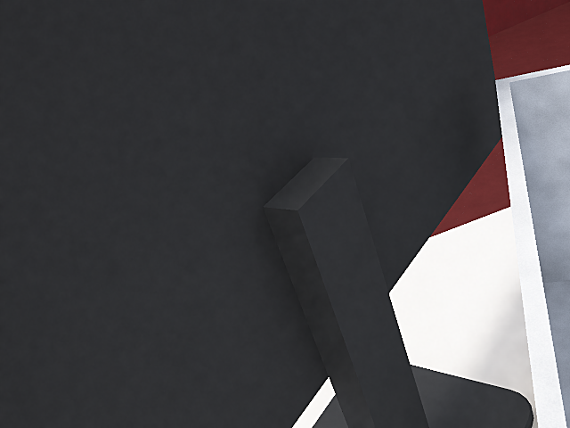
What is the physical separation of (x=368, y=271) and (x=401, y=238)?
0.303 ft

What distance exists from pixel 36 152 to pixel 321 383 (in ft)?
0.821

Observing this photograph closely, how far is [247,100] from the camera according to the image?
0.356m

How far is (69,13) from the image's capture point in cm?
27.0

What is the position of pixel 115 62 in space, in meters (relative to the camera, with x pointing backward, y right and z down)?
(-0.289, -0.074, -0.066)

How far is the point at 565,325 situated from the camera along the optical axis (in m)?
0.598

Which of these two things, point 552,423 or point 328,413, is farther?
point 328,413

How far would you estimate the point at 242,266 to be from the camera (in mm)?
364

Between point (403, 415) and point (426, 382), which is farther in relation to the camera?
point (426, 382)

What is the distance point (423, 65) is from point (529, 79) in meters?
0.105

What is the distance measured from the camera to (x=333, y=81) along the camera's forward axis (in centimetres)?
41.6

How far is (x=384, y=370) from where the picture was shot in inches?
17.41

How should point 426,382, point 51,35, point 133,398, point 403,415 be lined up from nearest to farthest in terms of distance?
point 51,35
point 133,398
point 403,415
point 426,382

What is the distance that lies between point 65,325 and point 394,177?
27.9 cm

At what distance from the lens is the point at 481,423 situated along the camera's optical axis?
1.740 feet

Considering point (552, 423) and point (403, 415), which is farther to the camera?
point (403, 415)

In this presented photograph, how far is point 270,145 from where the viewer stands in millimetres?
374

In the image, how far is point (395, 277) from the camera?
1.635ft

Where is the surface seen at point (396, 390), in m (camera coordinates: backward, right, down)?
(-0.458, 0.078, 0.123)

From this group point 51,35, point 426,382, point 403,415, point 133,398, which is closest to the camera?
point 51,35

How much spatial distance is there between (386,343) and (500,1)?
370.1 centimetres

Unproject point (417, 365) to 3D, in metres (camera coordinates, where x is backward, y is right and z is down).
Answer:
(-0.618, 0.124, 0.142)

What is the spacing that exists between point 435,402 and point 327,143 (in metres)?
0.272
